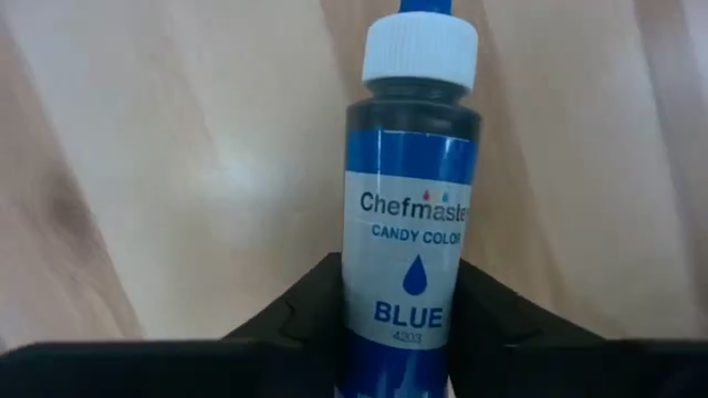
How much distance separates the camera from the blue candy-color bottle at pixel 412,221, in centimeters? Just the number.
7.4

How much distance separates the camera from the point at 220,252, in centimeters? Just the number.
11.4

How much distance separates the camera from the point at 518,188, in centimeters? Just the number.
11.6

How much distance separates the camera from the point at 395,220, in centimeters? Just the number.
7.5

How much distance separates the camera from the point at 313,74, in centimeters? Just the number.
10.9

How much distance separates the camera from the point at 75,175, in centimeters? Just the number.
11.0

